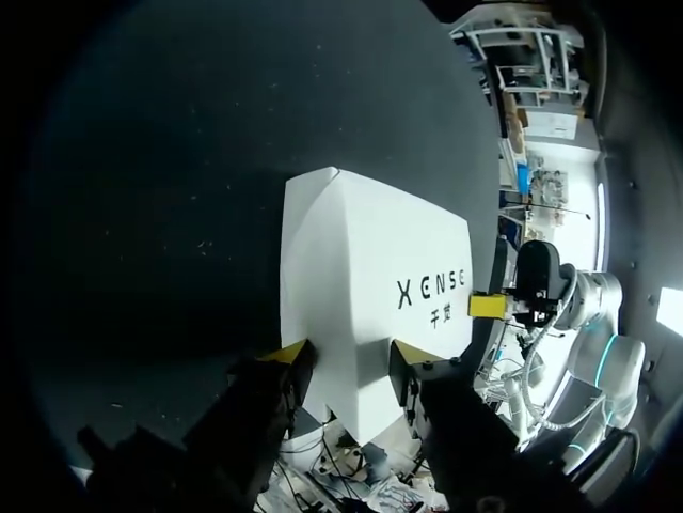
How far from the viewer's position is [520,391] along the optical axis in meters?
0.881

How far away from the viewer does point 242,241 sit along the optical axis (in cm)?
10.7

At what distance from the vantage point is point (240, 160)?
0.097 meters

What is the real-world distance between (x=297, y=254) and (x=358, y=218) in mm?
36

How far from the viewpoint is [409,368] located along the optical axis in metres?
0.083

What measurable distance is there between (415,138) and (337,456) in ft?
7.341

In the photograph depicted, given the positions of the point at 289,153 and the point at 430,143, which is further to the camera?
the point at 430,143

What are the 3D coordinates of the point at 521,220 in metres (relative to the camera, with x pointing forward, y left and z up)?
(3.092, -2.999, 0.769)

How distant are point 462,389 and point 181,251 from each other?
132 millimetres

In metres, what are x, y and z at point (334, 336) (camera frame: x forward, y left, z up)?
(0.105, 0.008, -0.035)

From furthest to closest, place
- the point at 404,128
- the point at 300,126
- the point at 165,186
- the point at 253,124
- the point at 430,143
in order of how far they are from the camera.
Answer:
1. the point at 430,143
2. the point at 404,128
3. the point at 300,126
4. the point at 253,124
5. the point at 165,186

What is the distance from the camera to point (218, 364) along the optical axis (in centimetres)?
10.3

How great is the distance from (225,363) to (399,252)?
0.120 meters

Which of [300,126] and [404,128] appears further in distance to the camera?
[404,128]

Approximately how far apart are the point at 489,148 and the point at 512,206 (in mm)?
3614

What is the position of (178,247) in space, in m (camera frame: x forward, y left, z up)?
(0.083, 0.081, 0.008)

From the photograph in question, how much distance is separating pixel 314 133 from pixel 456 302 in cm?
18.3

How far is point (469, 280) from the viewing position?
0.219m

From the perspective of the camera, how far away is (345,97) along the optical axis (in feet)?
0.439

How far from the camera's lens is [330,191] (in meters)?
0.099

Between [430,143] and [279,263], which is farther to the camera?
[430,143]

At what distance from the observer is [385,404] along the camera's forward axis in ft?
0.382

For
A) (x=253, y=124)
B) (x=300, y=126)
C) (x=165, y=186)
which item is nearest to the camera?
(x=165, y=186)
